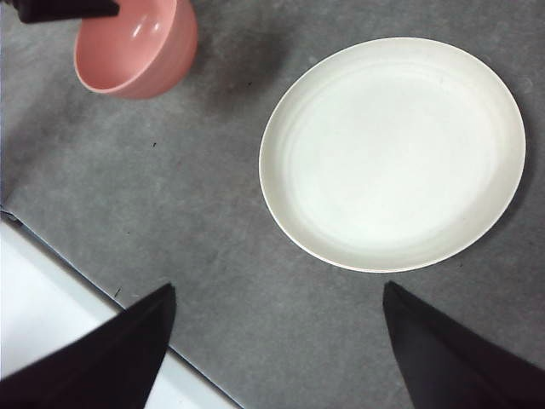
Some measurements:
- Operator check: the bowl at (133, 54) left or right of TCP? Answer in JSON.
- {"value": "left"}
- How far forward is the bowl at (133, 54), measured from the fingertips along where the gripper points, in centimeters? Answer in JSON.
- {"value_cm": 30.7}
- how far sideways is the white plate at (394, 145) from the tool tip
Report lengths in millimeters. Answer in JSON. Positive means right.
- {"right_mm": 96}
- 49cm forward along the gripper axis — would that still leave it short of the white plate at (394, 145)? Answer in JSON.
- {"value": false}
